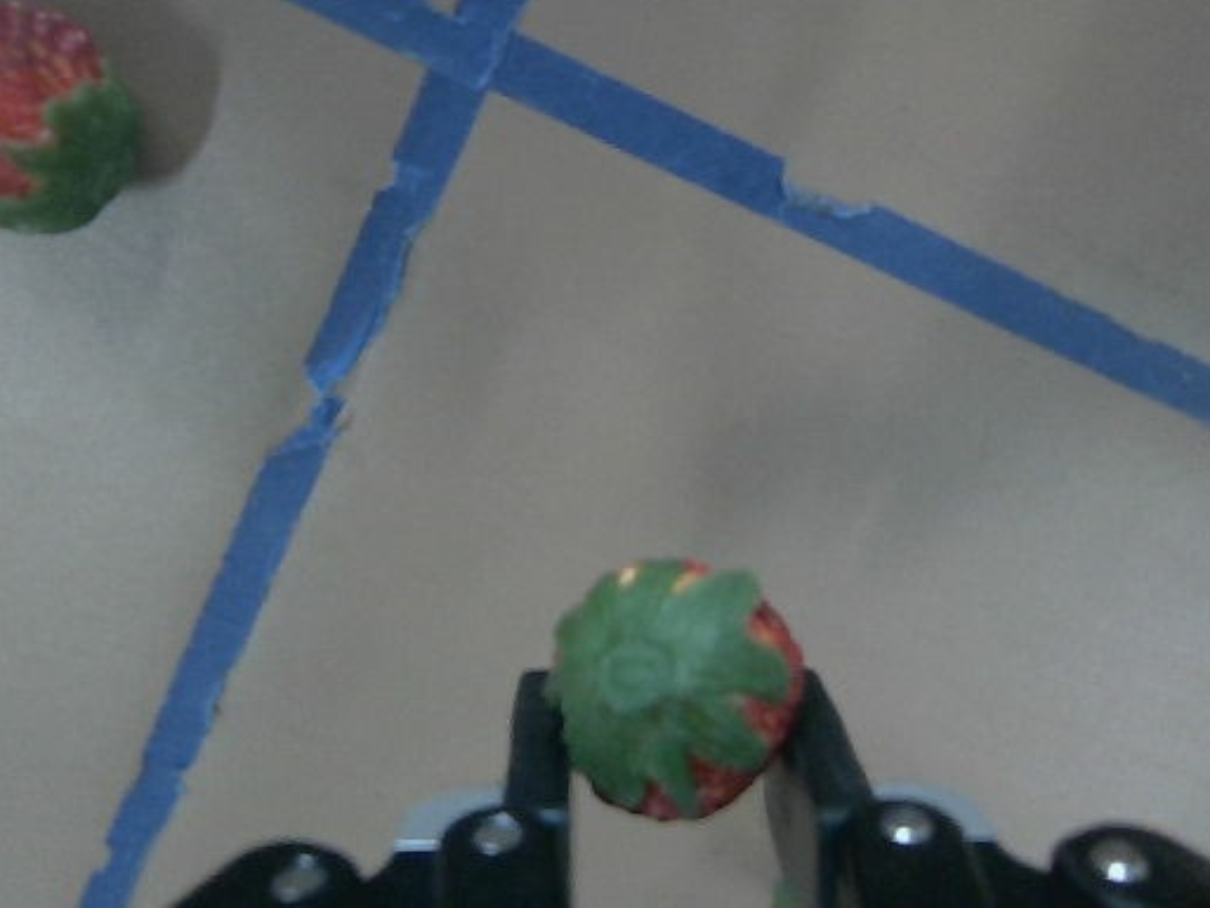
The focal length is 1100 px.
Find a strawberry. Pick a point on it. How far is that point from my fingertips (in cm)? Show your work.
Where the fingertips would meet: at (669, 740), depth ≈ 16.0 cm
Strawberry: at (8, 123), depth ≈ 14.5 cm
Forward = object depth − fingertip depth = 14.5 − 16.0 = -1.5 cm
Right of the fingertips ≈ -8.9 cm
Down from the fingertips ≈ -8.7 cm
Distance = √(forward² + right² + down²) = √((-1.5)² + (-8.9)² + (-8.7)²) = 12.5 cm
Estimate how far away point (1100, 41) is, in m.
0.18
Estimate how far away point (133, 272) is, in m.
0.18
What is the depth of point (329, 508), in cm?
19.5
